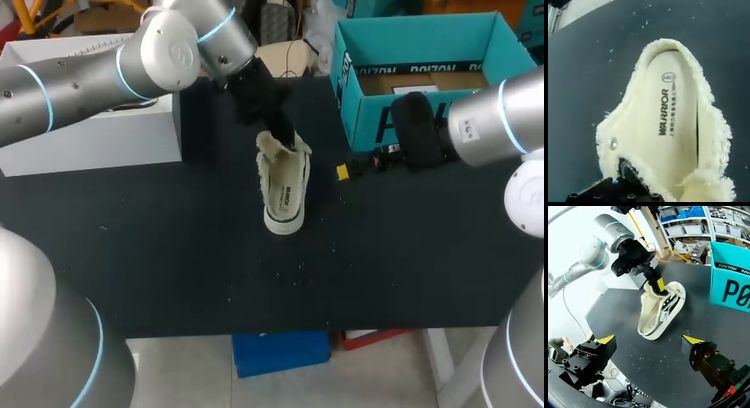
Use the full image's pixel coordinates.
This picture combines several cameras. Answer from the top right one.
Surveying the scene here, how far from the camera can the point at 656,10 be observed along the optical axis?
0.843ft

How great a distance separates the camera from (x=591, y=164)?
236 millimetres

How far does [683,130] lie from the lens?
6.42 inches

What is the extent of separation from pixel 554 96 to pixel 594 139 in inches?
5.60

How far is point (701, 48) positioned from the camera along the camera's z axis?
21.6 centimetres

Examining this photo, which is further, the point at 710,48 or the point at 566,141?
the point at 566,141

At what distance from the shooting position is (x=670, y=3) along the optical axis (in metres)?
0.251

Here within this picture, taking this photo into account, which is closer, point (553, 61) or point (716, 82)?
point (716, 82)

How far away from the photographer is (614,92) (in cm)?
25.1

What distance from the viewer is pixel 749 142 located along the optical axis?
0.170 m

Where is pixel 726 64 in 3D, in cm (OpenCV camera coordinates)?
(10.1, -4.7, 20.0)

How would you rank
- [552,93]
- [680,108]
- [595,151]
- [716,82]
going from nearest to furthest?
1. [680,108]
2. [716,82]
3. [595,151]
4. [552,93]

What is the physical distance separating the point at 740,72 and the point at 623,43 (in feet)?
0.598

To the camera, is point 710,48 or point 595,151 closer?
point 710,48

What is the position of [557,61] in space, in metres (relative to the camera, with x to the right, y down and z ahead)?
(-0.196, -0.092, 0.328)

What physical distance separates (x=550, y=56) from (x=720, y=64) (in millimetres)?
357

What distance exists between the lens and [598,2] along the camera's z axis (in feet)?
4.845

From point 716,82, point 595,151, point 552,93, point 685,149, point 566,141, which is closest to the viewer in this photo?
point 685,149

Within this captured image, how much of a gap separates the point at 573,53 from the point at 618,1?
0.463ft

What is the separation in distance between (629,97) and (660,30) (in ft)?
0.452

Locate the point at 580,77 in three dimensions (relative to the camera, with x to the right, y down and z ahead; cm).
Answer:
(-12.0, -4.4, 28.6)

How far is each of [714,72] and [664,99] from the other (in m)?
0.078

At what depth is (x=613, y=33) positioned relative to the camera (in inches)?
11.03
